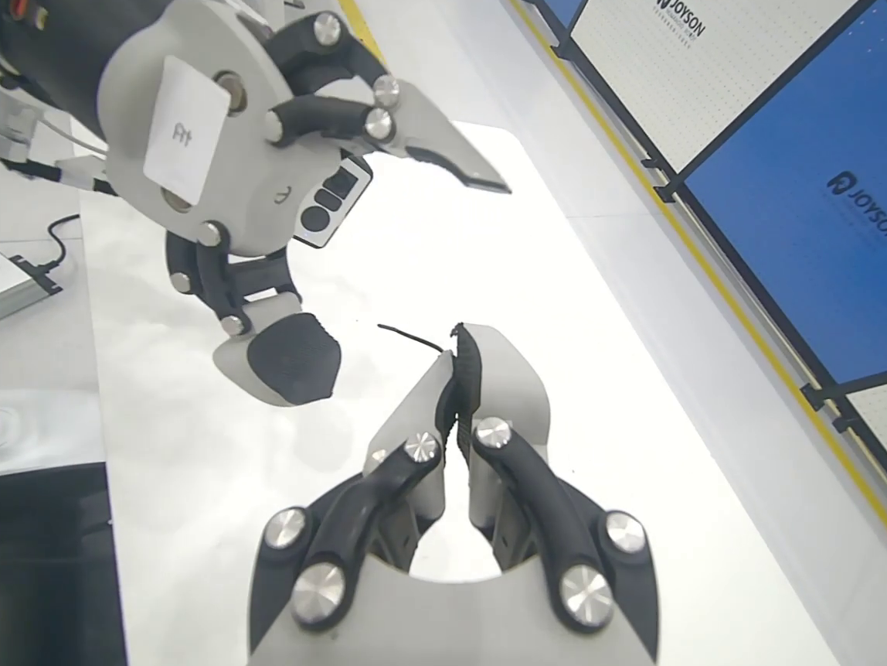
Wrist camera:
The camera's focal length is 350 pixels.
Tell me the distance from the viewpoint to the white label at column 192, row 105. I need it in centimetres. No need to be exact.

Close to 11 cm.

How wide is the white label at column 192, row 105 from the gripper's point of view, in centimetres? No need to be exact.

Around 2 cm, I'd say.

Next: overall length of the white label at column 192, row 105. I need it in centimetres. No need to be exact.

It comes to about 4 cm.

